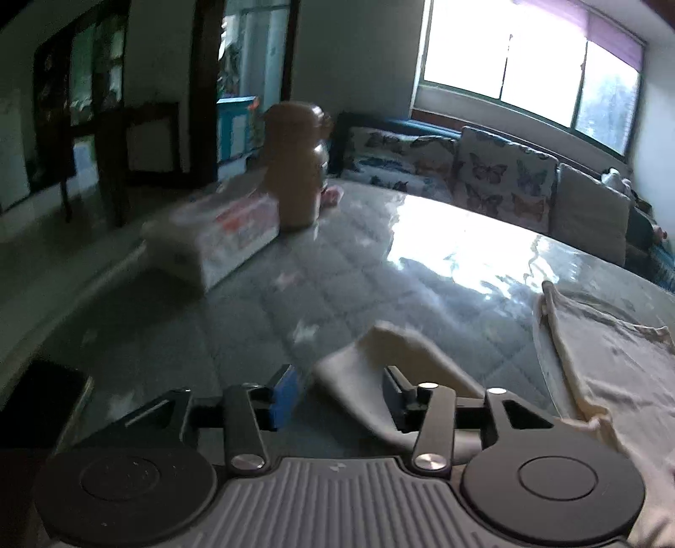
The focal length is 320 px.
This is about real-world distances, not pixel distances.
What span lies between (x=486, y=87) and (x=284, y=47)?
1.630m

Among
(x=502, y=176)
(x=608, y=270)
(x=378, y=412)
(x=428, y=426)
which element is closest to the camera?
(x=428, y=426)

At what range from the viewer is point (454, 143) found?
1516 mm

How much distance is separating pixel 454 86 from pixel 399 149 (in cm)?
120.8

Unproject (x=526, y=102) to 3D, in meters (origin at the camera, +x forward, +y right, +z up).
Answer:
(1.910, 1.568, 1.634)

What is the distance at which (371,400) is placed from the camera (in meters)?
0.186

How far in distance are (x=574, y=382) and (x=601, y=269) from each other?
386 mm

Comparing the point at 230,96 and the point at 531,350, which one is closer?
the point at 531,350

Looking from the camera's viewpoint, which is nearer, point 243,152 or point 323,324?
point 323,324

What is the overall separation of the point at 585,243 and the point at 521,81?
1.533m

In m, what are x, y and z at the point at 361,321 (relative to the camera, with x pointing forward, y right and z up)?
(0.260, 0.017, -0.021)

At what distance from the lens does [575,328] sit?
0.286m

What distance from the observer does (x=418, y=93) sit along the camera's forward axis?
202.3 cm

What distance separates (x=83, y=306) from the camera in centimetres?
22.5

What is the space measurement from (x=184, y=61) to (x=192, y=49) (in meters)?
0.119

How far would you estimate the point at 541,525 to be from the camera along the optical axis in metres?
0.035

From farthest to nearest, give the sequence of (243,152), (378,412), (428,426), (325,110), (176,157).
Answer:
(243,152), (176,157), (325,110), (378,412), (428,426)

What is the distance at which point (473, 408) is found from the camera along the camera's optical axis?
0.282 ft

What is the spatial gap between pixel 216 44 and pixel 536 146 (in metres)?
2.577

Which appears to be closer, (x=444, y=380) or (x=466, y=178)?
(x=444, y=380)

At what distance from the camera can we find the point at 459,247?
1.311 feet

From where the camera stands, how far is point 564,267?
0.411 meters

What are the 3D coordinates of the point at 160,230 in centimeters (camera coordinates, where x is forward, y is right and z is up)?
(24.2, -16.0, 5.9)
